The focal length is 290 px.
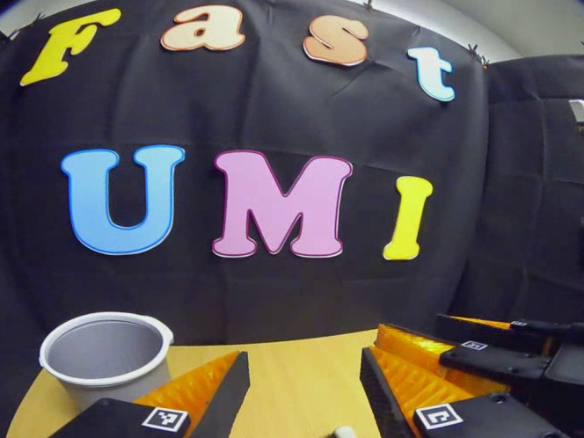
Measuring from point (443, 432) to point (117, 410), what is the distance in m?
0.10

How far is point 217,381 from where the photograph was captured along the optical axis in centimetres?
9.8

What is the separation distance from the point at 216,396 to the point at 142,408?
1.36 inches

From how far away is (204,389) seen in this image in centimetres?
8.9

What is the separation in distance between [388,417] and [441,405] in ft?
0.08

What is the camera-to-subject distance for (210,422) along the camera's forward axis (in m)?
0.07

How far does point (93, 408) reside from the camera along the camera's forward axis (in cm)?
5.4

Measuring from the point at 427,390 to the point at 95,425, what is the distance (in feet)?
0.39

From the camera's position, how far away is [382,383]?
0.09 metres

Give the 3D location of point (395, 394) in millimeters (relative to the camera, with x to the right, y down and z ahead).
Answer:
(40, 74, 82)

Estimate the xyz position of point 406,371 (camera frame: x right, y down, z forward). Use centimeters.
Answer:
(5.0, 7.4, 9.8)

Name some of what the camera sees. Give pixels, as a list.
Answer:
- white garbage bin [107,354]
- wooden desktop [300,368]

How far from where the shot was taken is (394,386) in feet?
0.29

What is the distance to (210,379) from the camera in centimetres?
9.8

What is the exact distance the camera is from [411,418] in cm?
6.3
